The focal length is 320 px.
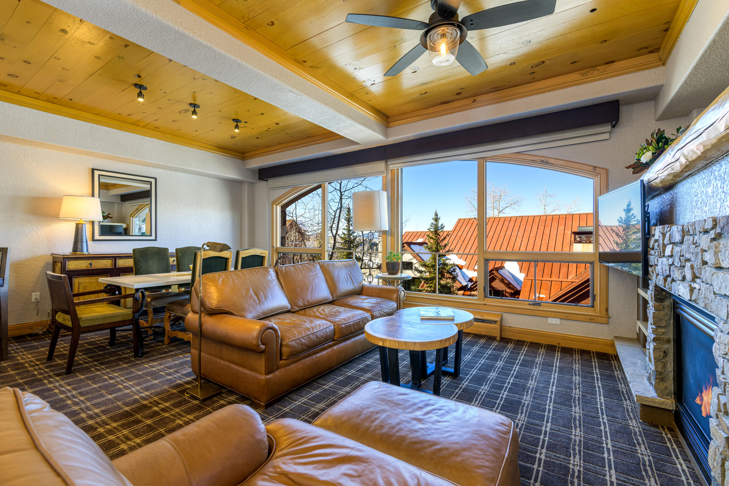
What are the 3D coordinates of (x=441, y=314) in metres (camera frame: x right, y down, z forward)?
(0.62, 0.57, 2.61)

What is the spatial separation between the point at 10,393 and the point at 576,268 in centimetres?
419

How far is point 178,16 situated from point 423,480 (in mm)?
2752

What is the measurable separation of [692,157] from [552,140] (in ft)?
8.08

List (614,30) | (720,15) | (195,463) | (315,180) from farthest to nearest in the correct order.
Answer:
(315,180) → (614,30) → (720,15) → (195,463)

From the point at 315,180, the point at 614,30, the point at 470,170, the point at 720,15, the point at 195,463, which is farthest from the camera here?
the point at 315,180

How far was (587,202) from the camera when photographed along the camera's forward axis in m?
3.46

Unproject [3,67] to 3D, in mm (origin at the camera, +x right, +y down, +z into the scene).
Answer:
(-3296, -1606, 2961)

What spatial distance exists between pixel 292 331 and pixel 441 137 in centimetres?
307

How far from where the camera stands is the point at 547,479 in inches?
61.3

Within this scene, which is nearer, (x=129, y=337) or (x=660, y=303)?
(x=660, y=303)

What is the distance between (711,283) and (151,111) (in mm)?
5102

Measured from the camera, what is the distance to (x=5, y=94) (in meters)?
3.45

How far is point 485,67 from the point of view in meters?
2.44

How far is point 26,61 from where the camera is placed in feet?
9.40

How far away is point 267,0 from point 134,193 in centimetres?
390

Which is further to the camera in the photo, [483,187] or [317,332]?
[483,187]

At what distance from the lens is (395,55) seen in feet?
9.19

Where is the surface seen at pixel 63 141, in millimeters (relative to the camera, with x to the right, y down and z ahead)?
(-3584, -1207, 3855)

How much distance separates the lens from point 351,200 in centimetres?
543

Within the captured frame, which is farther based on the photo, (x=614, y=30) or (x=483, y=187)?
(x=483, y=187)

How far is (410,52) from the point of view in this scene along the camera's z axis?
228cm

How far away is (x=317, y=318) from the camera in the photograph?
275cm
